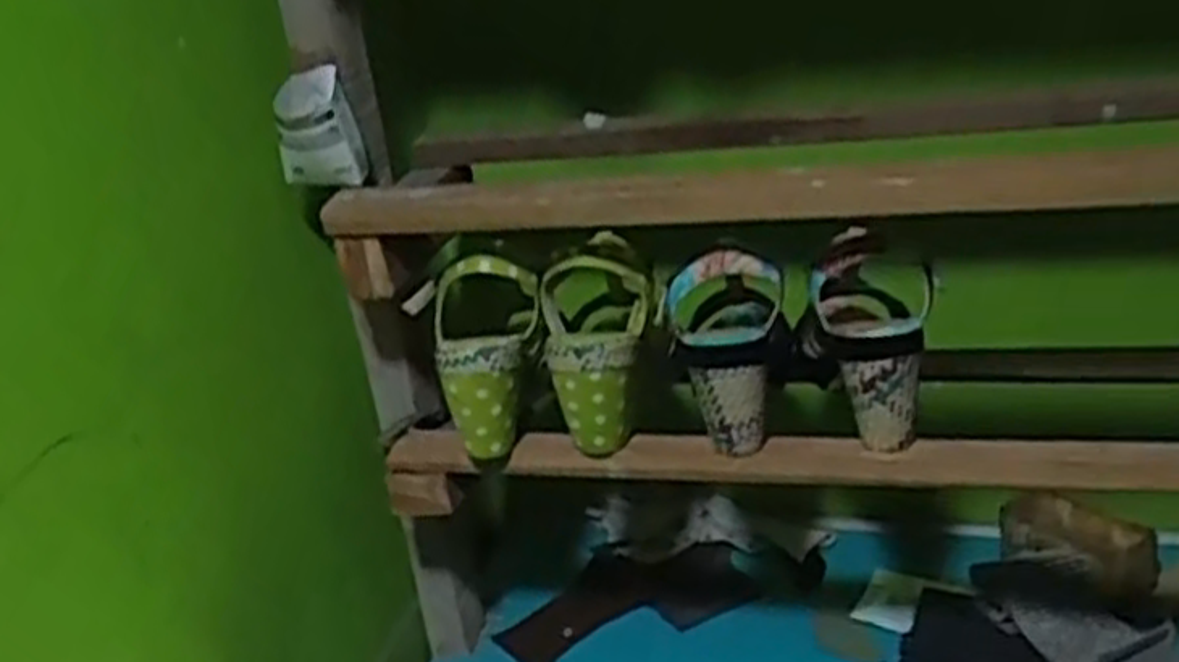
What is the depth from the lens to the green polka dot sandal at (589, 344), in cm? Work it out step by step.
Opposite edges: (596, 233), (610, 456)
Real span across the view ≈ 15.8 cm
Apparent span = sqrt((610 - 596)^2 + (456 - 233)^2) = 223 px
Focal length ≈ 1150 px
Distance = focal length * real span / apparent span = 1150 * 15.8 / 223 = 81.5 cm
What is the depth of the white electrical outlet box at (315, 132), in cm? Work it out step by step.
Opposite edges: (313, 67), (343, 187)
Real span across the view ≈ 9.1 cm
Apparent span = sqrt((343 - 313)^2 + (187 - 67)^2) = 124 px
Distance = focal length * real span / apparent span = 1150 * 9.1 / 124 = 84.4 cm
